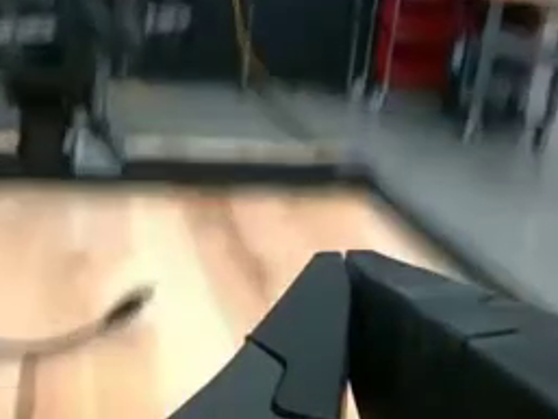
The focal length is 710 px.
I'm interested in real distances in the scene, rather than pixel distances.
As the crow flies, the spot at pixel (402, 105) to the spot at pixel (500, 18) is 0.90 m.
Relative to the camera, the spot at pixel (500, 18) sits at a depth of 4.27 m.
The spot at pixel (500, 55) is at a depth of 4.21 m.
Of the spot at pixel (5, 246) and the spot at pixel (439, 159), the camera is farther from the spot at pixel (439, 159).
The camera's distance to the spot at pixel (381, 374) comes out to 0.09 m.
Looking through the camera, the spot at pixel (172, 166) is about 0.79 m away.
